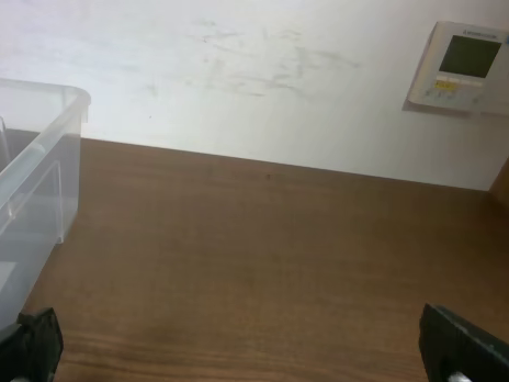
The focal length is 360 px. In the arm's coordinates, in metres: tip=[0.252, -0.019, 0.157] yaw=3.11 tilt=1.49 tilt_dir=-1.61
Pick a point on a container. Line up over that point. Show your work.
Container: at (1, 124)
Where the gripper would land: below the picture
Gap right in the picture ≈ -0.238 m
Gap up in the picture ≈ 0.294 m
Picture right, in the arm's axes = (cos(yaw), sin(yaw)) = (cos(3.11), sin(3.11)) = (-1.000, 0.032)
Picture up, in the arm's axes = (-sin(yaw), cos(yaw)) = (-0.032, -1.000)
Move = gap right * picture right + gap up * picture up = -0.238 * (-1.000, 0.032) + 0.294 * (-0.032, -1.000) = (0.229, -0.302) m
Goal = tip + move = (0.252, -0.019) + (0.229, -0.302) = (0.481, -0.321) m
Distance to move = sqrt(0.229^2 + (-0.302)^2) = 0.379 m
Lined up to begin with (within 0.02 m)? 0.379 >= 0.02, so no
